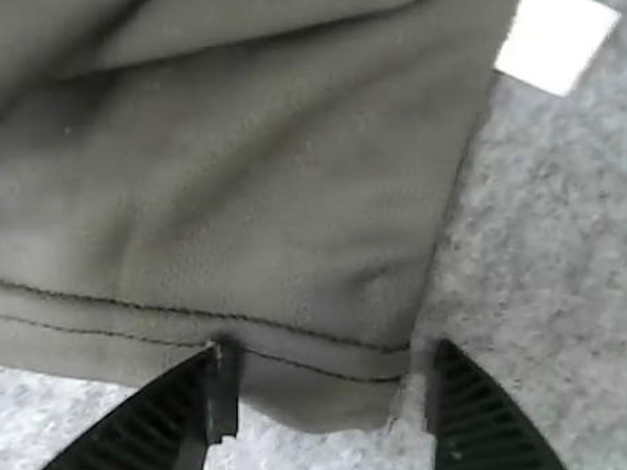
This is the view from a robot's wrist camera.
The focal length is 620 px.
Distance of point (168, 303) relative to point (596, 335)? [millimeters]
about 80 mm
Estimate the distance from the camera to point (529, 323). [millimeters]
about 120 mm
How far do you reckon point (503, 193) is from point (529, 323)? [millimeters]
about 26 mm
